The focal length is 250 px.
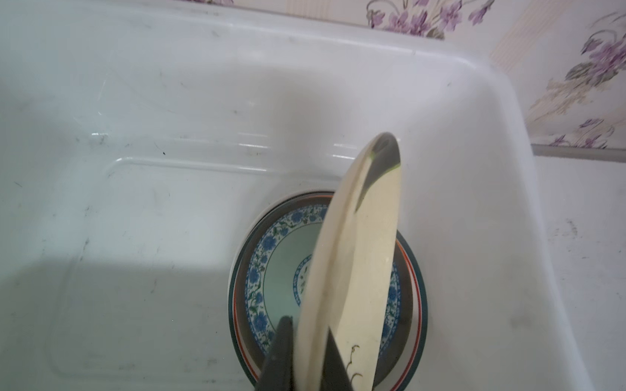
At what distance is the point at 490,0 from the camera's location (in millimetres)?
226

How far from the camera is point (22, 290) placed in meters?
0.224

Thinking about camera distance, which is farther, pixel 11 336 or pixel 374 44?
pixel 11 336

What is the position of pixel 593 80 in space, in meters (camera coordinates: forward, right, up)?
(0.306, 0.333, 0.129)

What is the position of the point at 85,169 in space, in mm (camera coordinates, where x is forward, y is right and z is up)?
(263, -247, 26)

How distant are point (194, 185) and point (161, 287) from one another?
10.3cm

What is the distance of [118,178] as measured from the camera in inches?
10.56

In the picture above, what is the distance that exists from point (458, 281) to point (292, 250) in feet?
0.464

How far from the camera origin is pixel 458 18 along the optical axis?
0.780 ft

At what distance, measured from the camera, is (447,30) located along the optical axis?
247 mm

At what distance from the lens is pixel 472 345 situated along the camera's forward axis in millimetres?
195

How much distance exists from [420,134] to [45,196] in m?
0.377

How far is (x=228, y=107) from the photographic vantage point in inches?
9.64

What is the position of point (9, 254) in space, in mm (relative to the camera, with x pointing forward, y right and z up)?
(215, -270, -49)

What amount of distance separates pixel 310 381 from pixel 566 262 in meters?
0.405

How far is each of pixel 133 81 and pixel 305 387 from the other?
0.260m

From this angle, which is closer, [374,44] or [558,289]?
[558,289]

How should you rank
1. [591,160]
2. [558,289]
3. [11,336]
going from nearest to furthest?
[558,289]
[11,336]
[591,160]

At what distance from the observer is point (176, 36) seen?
17.8 centimetres

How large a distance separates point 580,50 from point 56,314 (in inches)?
22.71

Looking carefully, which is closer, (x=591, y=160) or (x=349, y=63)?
(x=349, y=63)

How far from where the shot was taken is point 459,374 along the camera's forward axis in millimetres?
204

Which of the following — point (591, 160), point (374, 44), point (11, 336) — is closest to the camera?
point (374, 44)
